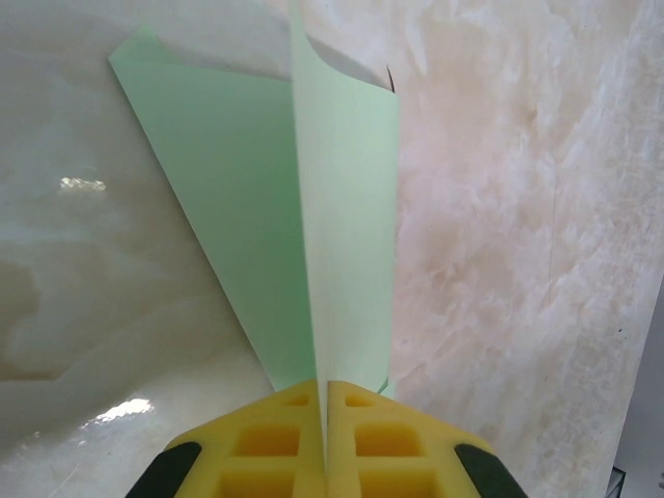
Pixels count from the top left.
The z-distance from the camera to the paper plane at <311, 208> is 4.6 inches.
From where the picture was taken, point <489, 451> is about 2.5 inches away.
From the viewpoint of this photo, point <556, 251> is 9.4 inches away.
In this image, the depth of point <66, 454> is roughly 3.5 inches.
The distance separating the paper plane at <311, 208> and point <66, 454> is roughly 3.3 inches.
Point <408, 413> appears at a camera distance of 2.9 inches.
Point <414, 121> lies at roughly 5.5 inches from the camera.
